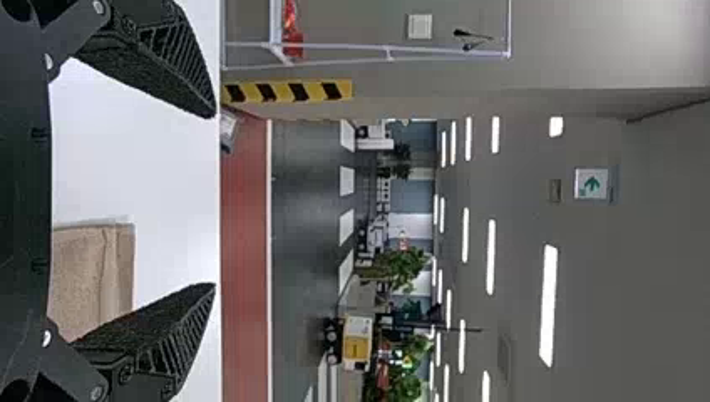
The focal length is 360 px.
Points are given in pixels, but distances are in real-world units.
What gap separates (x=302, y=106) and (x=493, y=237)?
4.836 m

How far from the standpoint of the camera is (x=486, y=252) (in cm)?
664.2

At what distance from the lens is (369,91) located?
1989 mm

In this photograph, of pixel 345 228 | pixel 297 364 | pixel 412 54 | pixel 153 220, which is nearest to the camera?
pixel 153 220

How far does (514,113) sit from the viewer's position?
97.10 inches

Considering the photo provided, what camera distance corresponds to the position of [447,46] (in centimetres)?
191.6

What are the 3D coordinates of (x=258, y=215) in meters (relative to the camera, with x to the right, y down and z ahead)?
(-0.759, 0.125, 2.859)

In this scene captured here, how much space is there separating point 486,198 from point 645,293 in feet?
14.751

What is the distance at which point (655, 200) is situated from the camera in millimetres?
2289

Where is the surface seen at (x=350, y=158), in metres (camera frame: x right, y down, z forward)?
(-0.096, -0.911, 8.055)

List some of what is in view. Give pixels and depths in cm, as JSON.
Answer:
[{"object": "towel", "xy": [91, 275], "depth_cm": 30.4}]

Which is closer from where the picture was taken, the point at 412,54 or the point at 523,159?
the point at 412,54

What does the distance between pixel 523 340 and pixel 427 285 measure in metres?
7.326

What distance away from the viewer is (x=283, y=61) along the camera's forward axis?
1900 millimetres

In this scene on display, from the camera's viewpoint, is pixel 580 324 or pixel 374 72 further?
pixel 580 324

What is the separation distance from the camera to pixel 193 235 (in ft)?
1.535

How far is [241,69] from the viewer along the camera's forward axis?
6.630 ft

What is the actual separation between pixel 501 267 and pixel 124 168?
601.3 cm
